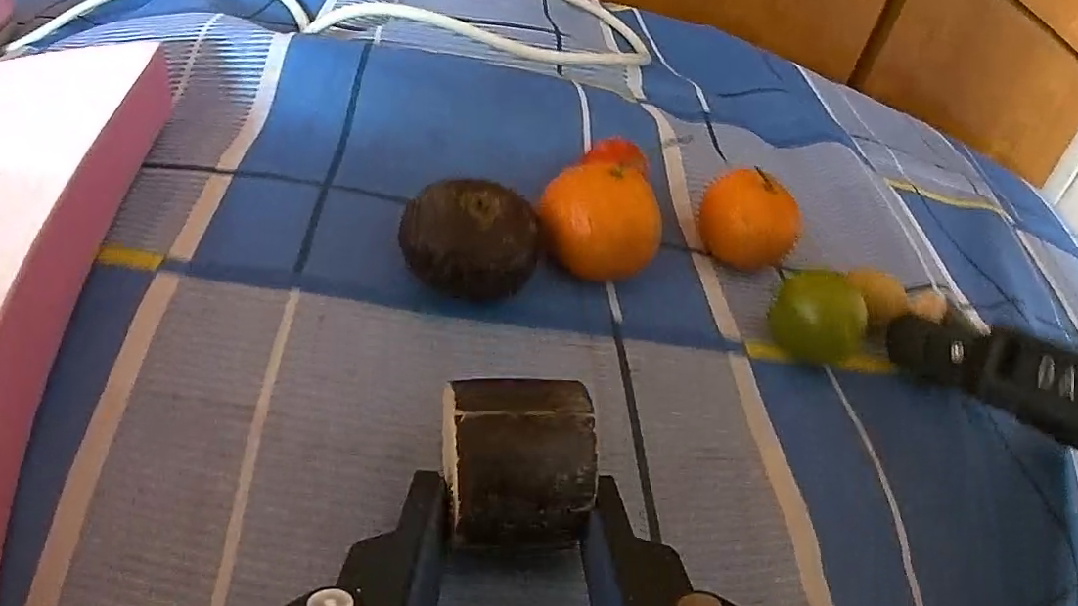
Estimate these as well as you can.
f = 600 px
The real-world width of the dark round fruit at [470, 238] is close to 39 mm.
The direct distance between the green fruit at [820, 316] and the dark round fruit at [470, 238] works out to 110 mm.
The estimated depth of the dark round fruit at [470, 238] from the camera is 159 mm.
